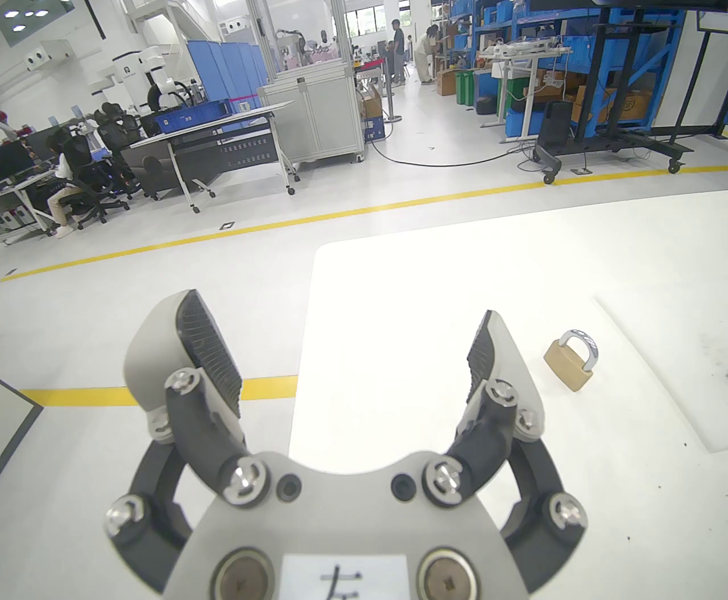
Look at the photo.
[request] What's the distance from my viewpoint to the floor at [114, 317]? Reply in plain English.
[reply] The camera is separated from the floor at [114, 317] by 167 cm.
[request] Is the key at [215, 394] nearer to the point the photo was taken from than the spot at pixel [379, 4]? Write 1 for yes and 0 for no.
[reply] No key in view, so I can't say.
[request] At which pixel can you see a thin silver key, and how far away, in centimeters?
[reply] This image doesn't seem to have a thin silver key in it.
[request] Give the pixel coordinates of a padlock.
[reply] [570, 363]
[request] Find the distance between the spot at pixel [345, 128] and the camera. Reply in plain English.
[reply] The spot at pixel [345, 128] lies at roughly 270 cm from the camera.
